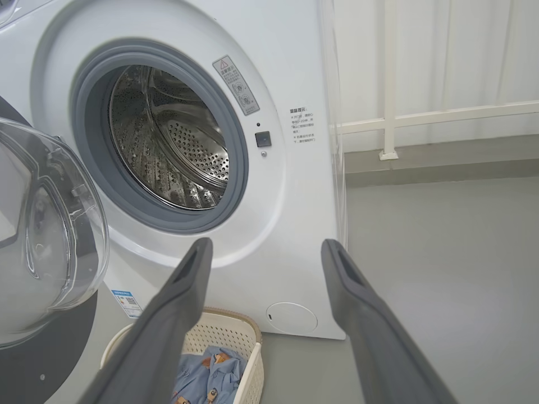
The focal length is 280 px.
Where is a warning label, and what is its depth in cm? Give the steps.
Location: (225, 66)
Edges: (220, 59), (253, 111)
Size in the image = √((253 - 220)² + (111 - 59)²) = 62 px
Physical size ≈ 7.8 cm
Depth = focal length · physical size / size in the image = 280 · 7.8 / 62 = 35.2 cm
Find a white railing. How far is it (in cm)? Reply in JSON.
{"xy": [379, 122], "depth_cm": 105.3}
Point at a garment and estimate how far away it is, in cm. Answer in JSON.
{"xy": [210, 373], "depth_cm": 48.7}
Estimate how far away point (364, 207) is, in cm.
100.3
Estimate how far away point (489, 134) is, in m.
1.09
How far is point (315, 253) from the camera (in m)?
0.45
